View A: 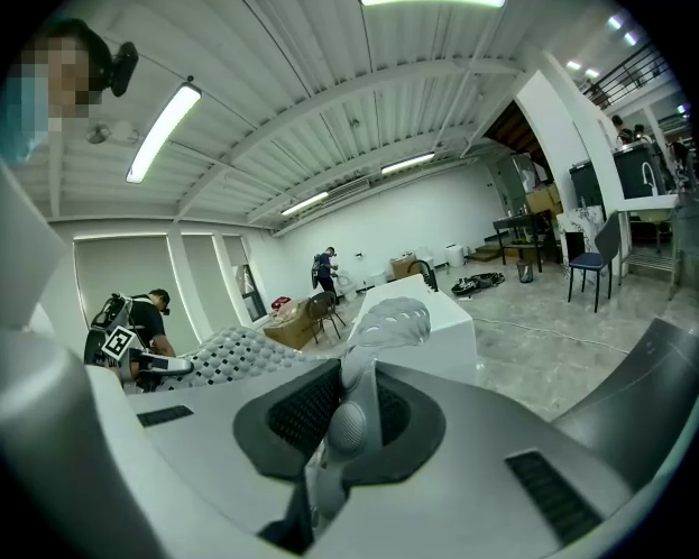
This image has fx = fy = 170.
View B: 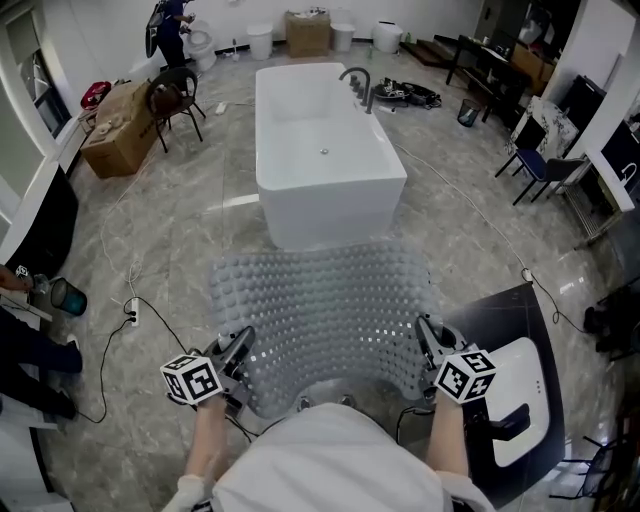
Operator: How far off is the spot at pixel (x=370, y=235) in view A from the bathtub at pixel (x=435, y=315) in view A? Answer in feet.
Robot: Approx. 13.0 ft.
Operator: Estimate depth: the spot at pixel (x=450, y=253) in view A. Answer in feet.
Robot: Approx. 13.0 ft.
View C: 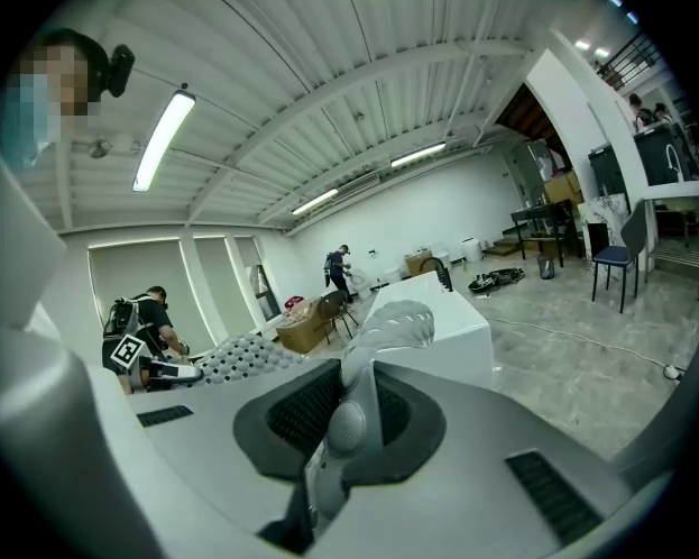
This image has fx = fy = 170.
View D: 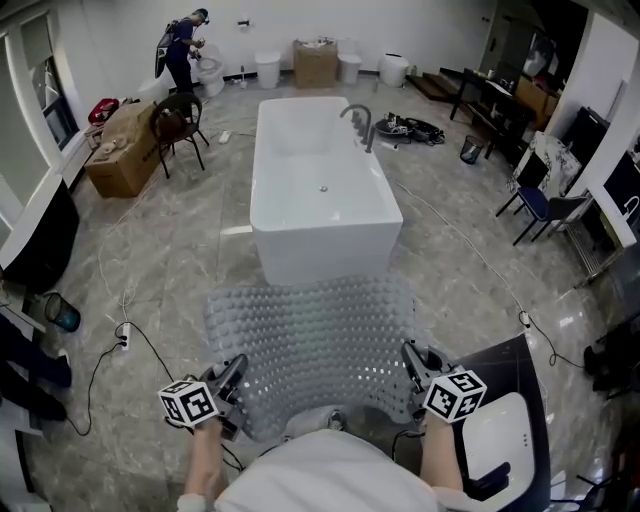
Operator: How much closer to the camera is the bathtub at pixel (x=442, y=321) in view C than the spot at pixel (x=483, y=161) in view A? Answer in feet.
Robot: 9.0 ft.
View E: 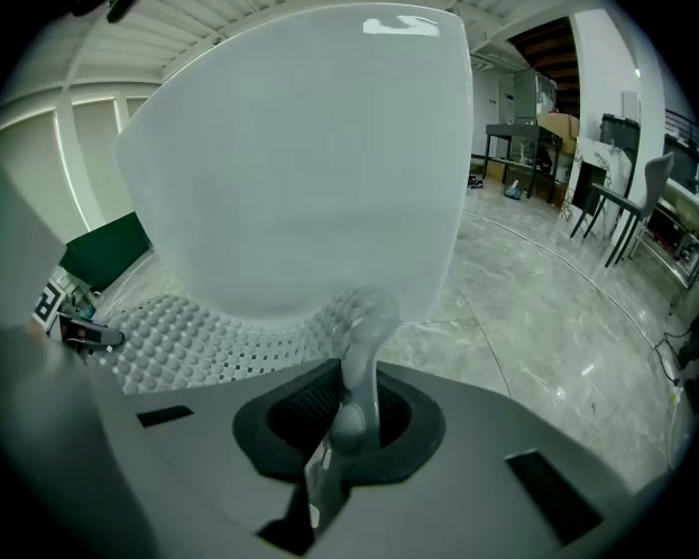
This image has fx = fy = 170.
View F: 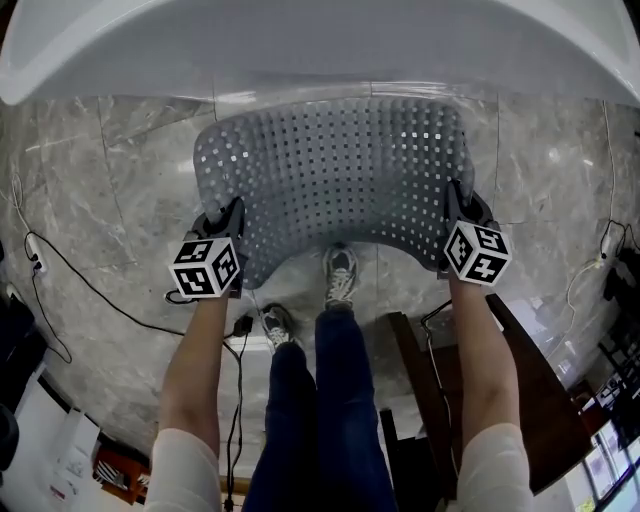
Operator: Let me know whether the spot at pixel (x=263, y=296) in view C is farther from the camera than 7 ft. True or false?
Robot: True.
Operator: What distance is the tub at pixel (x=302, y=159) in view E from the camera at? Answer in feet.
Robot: Approx. 0.6 ft.
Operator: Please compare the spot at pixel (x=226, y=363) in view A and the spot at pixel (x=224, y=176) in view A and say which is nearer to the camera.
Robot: The spot at pixel (x=226, y=363) in view A.
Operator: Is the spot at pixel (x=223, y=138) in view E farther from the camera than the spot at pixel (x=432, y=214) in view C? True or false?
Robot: False.
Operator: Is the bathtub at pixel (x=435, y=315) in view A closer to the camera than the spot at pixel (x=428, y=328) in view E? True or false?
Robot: False.
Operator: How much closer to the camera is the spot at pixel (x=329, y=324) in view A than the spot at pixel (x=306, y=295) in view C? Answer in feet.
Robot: 6.4 ft.
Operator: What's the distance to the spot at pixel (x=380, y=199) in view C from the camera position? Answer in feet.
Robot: Approx. 14.2 ft.
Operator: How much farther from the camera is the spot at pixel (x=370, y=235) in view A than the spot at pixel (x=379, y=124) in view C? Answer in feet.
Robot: 8.4 ft.
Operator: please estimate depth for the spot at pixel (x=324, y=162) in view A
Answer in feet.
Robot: Approx. 9.0 ft.
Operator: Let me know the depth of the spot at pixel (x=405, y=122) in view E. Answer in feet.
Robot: Approx. 0.5 ft.
